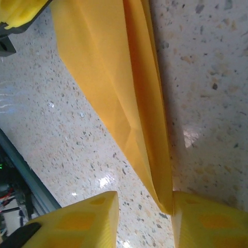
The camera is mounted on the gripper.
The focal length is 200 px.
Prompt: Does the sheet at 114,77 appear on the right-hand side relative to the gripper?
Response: no

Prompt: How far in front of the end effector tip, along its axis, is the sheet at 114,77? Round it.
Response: approx. 3 centimetres

